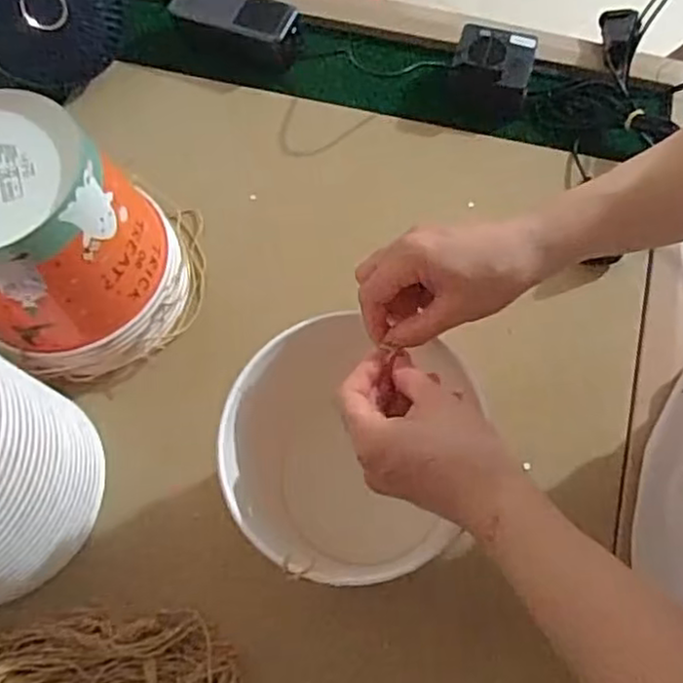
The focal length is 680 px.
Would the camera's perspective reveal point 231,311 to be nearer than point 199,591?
No

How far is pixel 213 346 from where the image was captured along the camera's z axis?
0.632 meters

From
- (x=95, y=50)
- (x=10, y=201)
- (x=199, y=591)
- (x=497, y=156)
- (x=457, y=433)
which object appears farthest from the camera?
(x=95, y=50)

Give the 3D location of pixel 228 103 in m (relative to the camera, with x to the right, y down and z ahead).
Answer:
(-0.112, -0.244, 0.676)

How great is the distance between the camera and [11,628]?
0.514m

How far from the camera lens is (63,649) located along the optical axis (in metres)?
0.497

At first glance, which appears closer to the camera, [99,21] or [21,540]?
[21,540]

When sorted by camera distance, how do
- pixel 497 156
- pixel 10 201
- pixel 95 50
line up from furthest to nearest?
pixel 95 50, pixel 497 156, pixel 10 201

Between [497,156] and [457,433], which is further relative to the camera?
[497,156]

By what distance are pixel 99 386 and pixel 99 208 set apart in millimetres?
172

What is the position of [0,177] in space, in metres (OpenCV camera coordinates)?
(-0.223, -0.111, 0.460)

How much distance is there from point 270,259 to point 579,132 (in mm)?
331

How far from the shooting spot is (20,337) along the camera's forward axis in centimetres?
53.3

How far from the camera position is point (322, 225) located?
2.123 ft

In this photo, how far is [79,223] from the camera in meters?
0.457

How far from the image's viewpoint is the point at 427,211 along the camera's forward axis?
25.12 inches

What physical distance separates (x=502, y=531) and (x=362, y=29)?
572 mm

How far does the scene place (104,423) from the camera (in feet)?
1.907

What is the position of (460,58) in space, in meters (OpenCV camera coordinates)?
(0.118, -0.281, 0.636)

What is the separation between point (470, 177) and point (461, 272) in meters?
0.278

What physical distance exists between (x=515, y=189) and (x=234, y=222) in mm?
269

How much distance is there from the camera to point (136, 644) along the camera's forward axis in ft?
1.623

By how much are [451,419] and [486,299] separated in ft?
0.252
